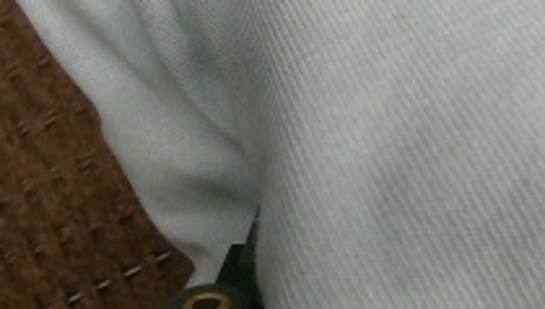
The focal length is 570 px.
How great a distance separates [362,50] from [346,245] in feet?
0.080

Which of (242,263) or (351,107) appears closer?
(351,107)

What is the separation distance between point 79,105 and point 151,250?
73 mm

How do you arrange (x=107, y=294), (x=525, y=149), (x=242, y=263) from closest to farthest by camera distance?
(x=525, y=149), (x=242, y=263), (x=107, y=294)

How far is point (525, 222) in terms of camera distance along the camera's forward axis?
5.7cm

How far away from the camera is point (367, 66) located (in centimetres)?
7.0

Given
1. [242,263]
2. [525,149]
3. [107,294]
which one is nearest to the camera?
[525,149]

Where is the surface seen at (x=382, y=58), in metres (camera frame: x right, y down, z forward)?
(0.014, -0.012, 0.069)

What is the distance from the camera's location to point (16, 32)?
10.77 inches

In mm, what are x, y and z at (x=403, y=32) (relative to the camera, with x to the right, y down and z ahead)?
(16, -15, 69)

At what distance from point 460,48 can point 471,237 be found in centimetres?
2.3

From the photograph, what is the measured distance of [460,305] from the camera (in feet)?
0.193

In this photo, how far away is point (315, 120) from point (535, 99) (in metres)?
0.027

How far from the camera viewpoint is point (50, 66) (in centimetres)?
26.8

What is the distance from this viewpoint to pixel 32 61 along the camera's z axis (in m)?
0.269

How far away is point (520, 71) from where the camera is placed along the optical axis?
2.40 inches

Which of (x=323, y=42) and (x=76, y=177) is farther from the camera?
(x=76, y=177)

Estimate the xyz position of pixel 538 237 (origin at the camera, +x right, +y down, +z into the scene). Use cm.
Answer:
(2.8, 0.9, 5.6)

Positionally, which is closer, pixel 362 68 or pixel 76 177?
pixel 362 68

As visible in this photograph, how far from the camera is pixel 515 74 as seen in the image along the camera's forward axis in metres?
0.061

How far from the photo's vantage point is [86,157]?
255 mm
